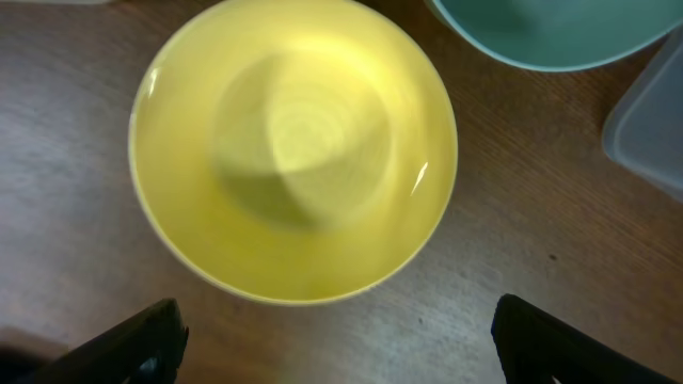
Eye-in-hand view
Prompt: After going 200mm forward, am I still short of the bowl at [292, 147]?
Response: No

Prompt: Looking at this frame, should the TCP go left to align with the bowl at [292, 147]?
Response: Yes

